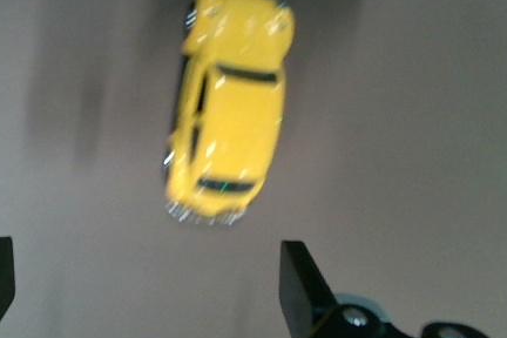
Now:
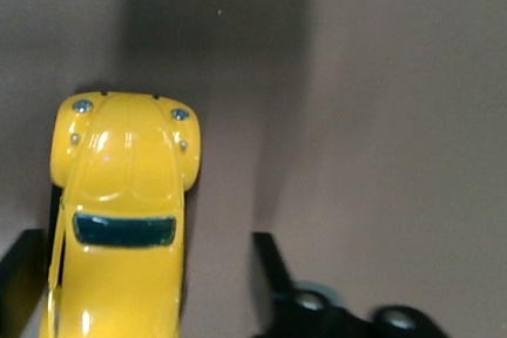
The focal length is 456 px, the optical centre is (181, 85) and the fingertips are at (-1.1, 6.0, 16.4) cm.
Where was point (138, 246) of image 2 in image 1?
[255, 85]
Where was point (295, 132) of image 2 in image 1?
[349, 38]
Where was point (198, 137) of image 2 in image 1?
[293, 23]
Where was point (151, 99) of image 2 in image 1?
out of view
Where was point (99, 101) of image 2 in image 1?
out of view
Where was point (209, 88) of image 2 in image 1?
out of view
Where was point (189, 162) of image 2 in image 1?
[286, 38]
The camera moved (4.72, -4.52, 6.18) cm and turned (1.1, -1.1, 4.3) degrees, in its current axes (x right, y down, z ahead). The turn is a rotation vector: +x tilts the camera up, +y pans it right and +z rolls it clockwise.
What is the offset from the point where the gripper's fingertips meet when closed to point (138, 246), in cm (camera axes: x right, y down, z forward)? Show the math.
Same point in image 1: (255, 85)
Lens distortion: small
Without the rotation = (255, 85) rotated by (-1.1, 1.1, -4.3) degrees = (264, 88)
Parallax in y = 88 - 246 = -158 px
Pixels from centre = 88 - 85 = 3 px
Depth = (focal length * move down - pixels from centre * move ahead) / parallax = (456 * (-4.52) - 3 * 6.18) / (-158) = (-2061.12 - 18.54) / (-158) = -2079.66 / (-158) = 13.2 cm
Right of the camera = (x - centre x) * depth / focal length = (138 - 181) * 13.2 / 456 = -1.2 cm
Down from the camera = (y - centre y) * depth / focal length = (246 - 85) * 13.2 / 456 = 4.7 cm
Offset = (right, down, depth) - fingertips = (-1.2, 4.7, 13.2) - (-1.1, 6.0, 16.4) = (-0.1, -1.3, -3.2) cm
Between the fingers? maybe
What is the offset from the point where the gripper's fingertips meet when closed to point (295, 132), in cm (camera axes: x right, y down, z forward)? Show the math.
Same point in image 1: (349, 38)
Lens distortion: small
Without the rotation = (349, 38) rotated by (-1.1, 1.1, -4.3) degrees = (355, 34)
Parallax in y = 34 - 132 = -98 px
Pixels from centre = 34 - 85 = -51 px
Depth = (focal length * move down - pixels from centre * move ahead) / parallax = (456 * (-4.52) - (-51) * 6.18) / (-98) = (-2061.12 - (-315.18)) / (-98) = -1745.94 / (-98) = 17.8 cm
Right of the camera = (x - centre x) * depth / focal length = (295 - 181) * 17.8 / 456 = 4.5 cm
Down from the camera = (y - centre y) * depth / focal length = (132 - 85) * 17.8 / 456 = 1.8 cm
Offset = (right, down, depth) - fingertips = (4.5, 1.8, 17.8) - (-1.1, 6.0, 16.4) = (5.6, -4.2, 1.4) cm
Between the fingers? no
